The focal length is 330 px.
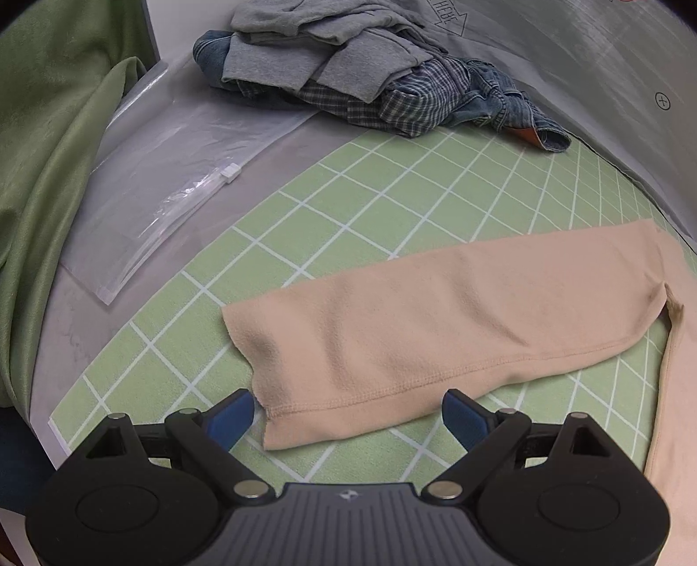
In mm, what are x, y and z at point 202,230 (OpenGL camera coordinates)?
(-103, 39, -214)

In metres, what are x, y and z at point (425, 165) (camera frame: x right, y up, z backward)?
(0.070, 0.109, -0.280)

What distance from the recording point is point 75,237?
0.200 metres

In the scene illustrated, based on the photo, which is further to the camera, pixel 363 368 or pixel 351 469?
pixel 363 368

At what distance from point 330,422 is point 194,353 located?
0.275ft

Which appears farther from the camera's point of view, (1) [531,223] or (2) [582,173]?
(2) [582,173]

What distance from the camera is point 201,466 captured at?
0.206 feet

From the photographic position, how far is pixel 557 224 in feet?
0.862

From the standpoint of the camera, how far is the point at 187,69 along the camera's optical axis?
0.301 metres

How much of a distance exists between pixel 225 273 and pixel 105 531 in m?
0.173

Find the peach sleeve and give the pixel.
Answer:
(458,322)

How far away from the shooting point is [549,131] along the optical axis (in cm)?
34.9

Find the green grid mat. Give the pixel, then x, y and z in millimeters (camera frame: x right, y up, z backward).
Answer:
[392, 190], at (35, 74, -253)

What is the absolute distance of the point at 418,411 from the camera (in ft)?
0.514

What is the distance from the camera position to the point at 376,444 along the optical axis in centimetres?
14.8

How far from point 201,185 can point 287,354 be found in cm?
15.6

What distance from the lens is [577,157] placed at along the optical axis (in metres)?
0.367

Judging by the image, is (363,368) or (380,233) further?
(380,233)

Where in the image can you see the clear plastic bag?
(172, 186)

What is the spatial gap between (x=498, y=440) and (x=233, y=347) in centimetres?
14.1
